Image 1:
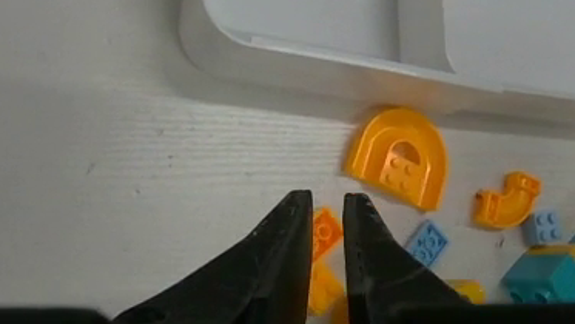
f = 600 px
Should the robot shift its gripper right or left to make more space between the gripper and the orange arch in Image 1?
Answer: left
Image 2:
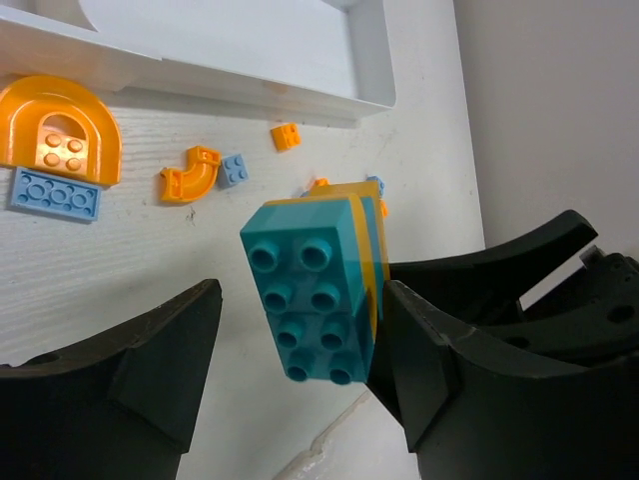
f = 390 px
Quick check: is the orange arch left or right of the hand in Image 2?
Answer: left
